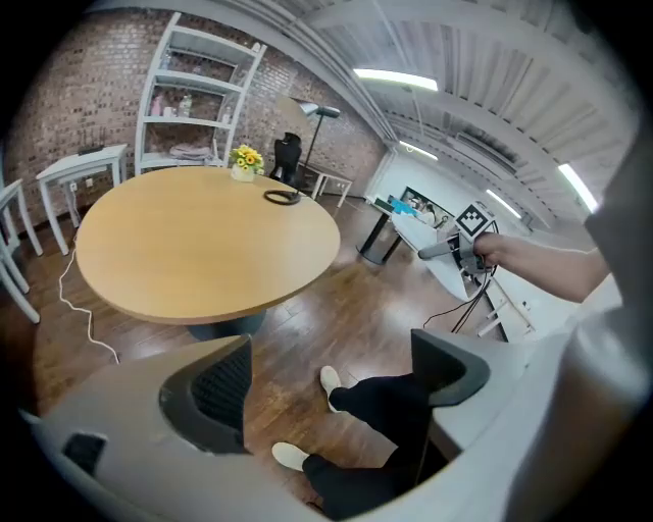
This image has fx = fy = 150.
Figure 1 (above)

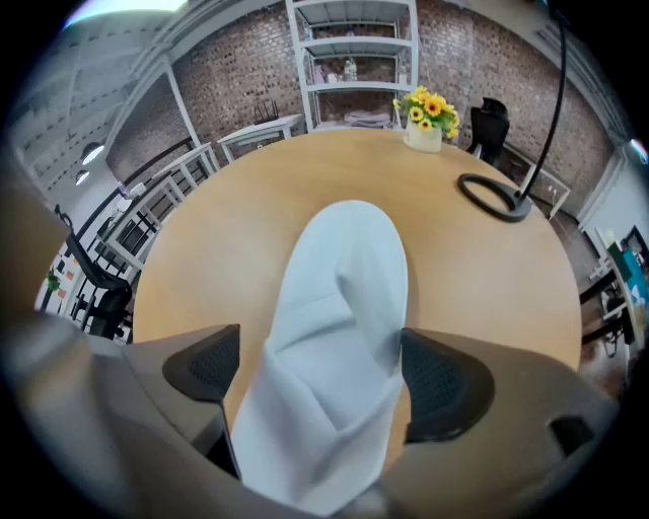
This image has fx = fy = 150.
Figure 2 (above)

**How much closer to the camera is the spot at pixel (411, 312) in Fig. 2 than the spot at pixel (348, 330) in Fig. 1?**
1.10 m

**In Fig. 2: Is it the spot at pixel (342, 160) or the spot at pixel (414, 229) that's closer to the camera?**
The spot at pixel (414, 229)

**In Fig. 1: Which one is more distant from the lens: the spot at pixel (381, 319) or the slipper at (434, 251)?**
The spot at pixel (381, 319)

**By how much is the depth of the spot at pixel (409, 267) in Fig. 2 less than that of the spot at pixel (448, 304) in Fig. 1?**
2.12 m

